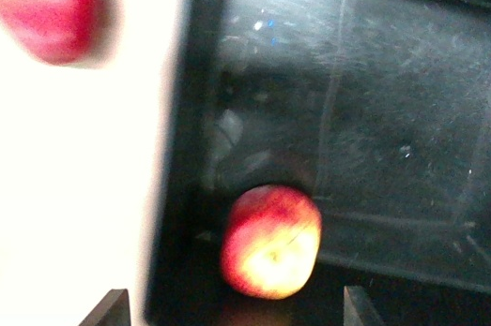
Please give the three-axis offset from the jaws to the apple seen at (270, 241). Answer in cm.

1.6 cm right, 0.4 cm up, 6.7 cm forward

Calculate the gripper-frame translation, excluding approach, that aligns the gripper with the box seen at (408, 117).
(A) 11.8 cm left, 8.3 cm up
(B) 11.8 cm left, 8.3 cm down
(C) 11.8 cm right, 8.3 cm down
(D) 11.8 cm right, 8.3 cm up

D

Where along the depth axis is the box seen at (408, 117), counting from the camera?
(A) 26.6 cm
(B) 47.5 cm

A

